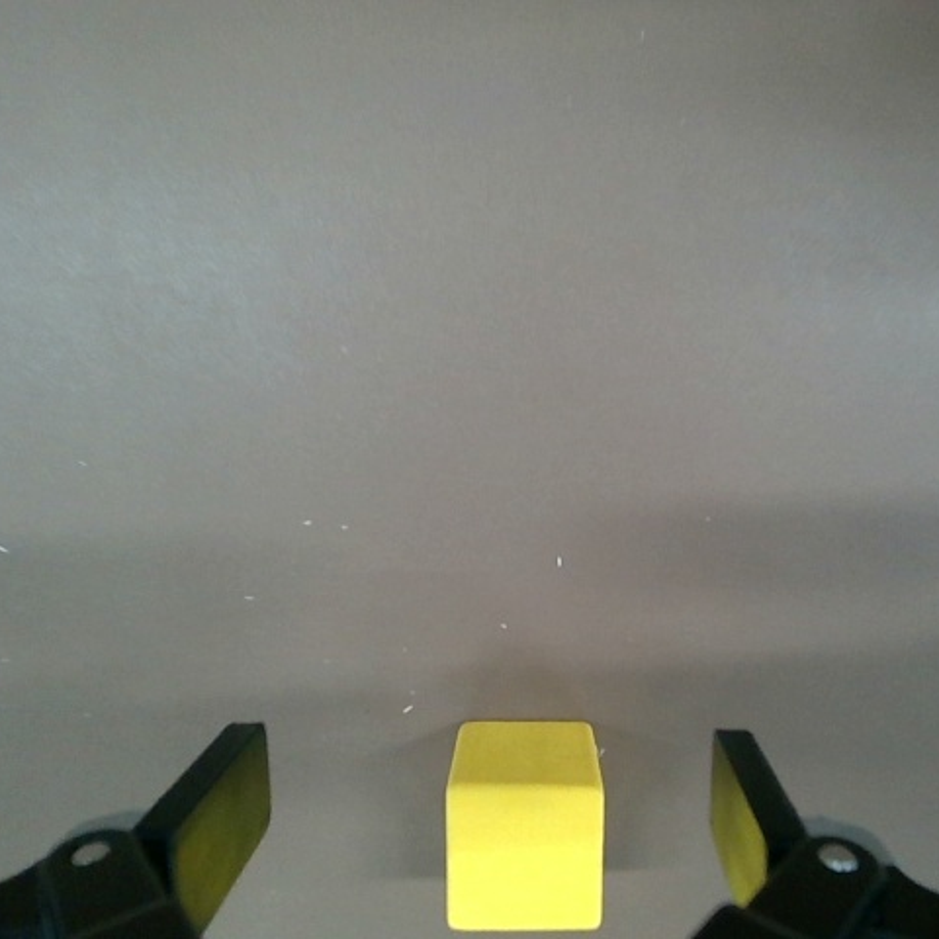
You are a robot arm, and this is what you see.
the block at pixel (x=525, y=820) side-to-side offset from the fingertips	Right by 0.5 cm
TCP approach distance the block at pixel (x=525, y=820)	6.3 cm
